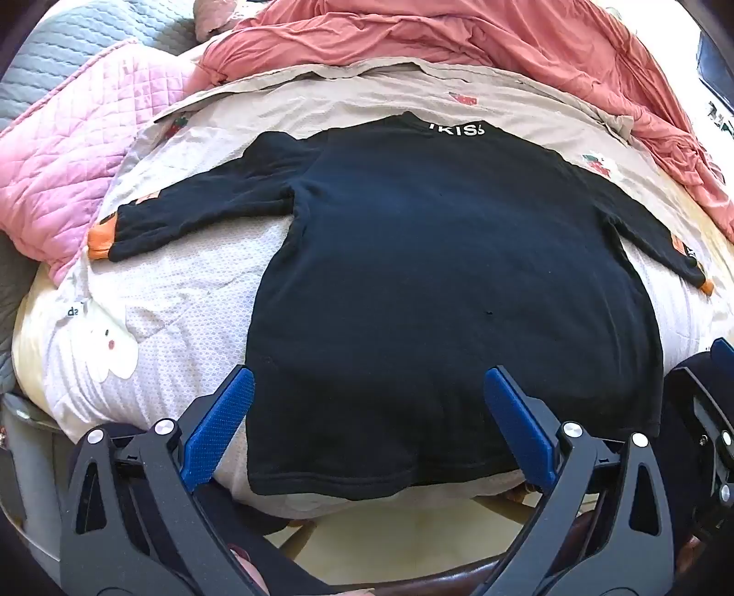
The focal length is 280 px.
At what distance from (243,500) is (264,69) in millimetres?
772

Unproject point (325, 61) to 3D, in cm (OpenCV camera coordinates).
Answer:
(-8.9, -50.5, 45.9)

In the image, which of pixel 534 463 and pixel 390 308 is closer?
pixel 534 463

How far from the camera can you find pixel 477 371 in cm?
18.7

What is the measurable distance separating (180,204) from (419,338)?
0.32 metres

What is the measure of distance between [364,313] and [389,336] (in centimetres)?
2.5

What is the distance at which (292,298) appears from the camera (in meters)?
0.21

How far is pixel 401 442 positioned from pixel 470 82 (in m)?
0.68

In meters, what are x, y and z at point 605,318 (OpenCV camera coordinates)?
(0.238, 0.026, 0.207)

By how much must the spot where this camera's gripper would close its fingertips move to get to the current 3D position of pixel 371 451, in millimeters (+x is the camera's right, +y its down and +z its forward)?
(4, 72, 39)

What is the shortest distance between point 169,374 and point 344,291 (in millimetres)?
173

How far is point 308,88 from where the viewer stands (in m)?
0.45

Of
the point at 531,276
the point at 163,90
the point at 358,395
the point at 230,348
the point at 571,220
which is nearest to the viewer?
the point at 358,395

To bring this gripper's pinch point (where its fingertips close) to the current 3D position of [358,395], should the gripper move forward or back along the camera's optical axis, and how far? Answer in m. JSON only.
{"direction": "forward", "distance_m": 0.050}

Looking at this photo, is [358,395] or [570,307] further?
[570,307]

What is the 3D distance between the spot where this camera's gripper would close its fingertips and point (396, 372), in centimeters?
6.2

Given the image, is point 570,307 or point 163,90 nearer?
point 570,307

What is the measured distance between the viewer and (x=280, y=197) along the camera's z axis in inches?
10.72

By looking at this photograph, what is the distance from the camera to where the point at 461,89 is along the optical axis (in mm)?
457

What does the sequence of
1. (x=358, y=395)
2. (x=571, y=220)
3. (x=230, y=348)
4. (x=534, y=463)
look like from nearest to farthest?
(x=534, y=463) → (x=358, y=395) → (x=230, y=348) → (x=571, y=220)

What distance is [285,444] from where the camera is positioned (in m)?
0.17

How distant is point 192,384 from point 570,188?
49.3 centimetres

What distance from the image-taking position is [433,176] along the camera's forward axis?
11.72 inches

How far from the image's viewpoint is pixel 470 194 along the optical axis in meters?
0.28

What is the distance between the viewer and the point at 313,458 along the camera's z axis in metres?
0.17

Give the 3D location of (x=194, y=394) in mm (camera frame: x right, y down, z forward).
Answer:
(-141, 83, 189)

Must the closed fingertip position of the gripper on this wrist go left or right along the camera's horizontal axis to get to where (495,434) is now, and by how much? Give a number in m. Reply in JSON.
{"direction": "right", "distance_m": 0.095}
